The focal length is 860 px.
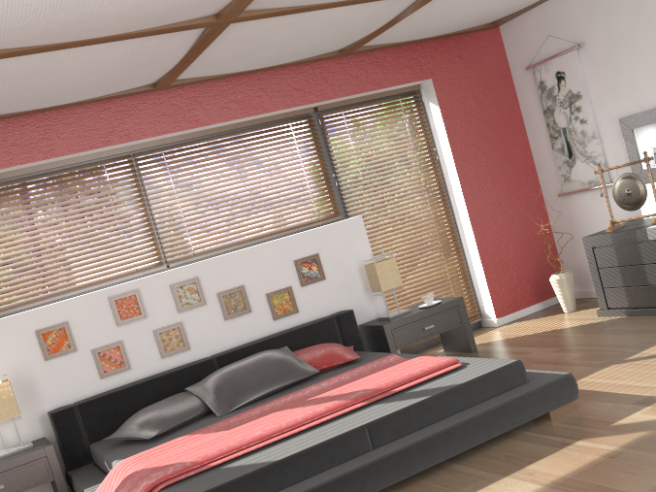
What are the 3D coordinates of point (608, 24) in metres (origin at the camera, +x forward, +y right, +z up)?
(6.23, 2.04, 1.61)

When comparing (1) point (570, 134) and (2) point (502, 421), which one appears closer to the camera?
(2) point (502, 421)

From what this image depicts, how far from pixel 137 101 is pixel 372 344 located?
2347 millimetres

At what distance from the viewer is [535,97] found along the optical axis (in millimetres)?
7140

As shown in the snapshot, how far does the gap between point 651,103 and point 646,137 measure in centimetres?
34

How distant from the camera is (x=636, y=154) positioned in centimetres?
627

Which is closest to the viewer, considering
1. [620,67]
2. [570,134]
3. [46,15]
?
[46,15]

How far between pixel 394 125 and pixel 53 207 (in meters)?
2.71

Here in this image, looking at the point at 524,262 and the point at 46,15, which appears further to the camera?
the point at 524,262

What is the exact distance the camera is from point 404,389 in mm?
4340

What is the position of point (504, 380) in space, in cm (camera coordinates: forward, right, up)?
(419, 87, -67)

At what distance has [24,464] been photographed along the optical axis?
197 inches

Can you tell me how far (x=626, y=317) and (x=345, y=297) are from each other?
80.2 inches

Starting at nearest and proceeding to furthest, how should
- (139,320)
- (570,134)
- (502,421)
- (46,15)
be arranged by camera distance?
(46,15), (502,421), (139,320), (570,134)

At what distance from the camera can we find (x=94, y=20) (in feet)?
12.5

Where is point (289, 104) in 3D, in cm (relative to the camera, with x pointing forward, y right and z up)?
(647, -28, 104)

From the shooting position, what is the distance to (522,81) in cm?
723

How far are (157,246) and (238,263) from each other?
59cm

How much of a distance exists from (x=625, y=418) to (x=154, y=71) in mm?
3300

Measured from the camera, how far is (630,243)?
583cm

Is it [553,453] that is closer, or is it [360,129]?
[553,453]

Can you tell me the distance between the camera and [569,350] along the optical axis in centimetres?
547

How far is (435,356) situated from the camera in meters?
4.72
